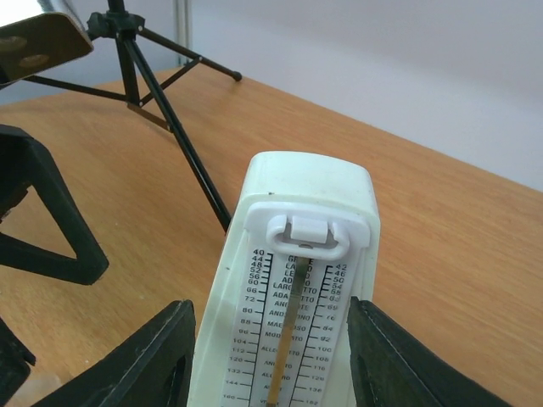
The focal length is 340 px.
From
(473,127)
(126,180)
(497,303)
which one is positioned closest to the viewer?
(497,303)

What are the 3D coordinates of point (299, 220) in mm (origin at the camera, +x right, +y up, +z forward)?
(8, -5, 87)

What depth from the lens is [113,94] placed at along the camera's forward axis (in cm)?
48.5

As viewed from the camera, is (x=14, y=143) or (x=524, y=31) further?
(x=524, y=31)

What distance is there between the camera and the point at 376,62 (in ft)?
1.83

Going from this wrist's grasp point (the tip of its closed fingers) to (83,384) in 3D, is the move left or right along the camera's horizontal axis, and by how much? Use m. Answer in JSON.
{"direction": "left", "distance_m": 0.031}

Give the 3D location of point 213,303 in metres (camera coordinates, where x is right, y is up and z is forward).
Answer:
(-0.018, -0.033, 0.108)

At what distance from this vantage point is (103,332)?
254 millimetres

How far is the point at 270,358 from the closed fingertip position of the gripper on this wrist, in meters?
0.02

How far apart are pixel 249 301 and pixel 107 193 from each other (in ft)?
1.10

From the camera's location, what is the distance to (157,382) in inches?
2.69

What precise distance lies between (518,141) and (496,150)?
0.03 metres

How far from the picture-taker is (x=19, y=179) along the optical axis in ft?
0.55

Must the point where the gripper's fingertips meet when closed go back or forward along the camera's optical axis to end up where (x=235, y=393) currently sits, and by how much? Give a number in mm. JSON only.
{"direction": "forward", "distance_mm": 24}

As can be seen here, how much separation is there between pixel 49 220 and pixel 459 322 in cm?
40.7

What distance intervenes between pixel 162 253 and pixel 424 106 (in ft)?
1.53

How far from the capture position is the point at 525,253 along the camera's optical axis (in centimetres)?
37.8

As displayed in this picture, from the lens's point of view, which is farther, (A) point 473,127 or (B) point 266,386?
(A) point 473,127

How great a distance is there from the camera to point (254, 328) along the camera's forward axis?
107 mm

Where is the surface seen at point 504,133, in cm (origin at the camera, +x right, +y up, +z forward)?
(34.9, 10.0, 48.9)

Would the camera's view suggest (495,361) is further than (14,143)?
Yes

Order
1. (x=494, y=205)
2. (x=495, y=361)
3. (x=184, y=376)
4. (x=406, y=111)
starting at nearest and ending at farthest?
(x=184, y=376), (x=495, y=361), (x=494, y=205), (x=406, y=111)

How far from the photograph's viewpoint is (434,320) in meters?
0.29

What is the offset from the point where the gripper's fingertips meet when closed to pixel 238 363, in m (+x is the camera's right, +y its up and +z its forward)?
(-0.011, -0.022, 0.019)

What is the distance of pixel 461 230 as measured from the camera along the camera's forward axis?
400 mm

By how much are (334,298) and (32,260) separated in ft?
0.51

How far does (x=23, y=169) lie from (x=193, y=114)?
0.42m
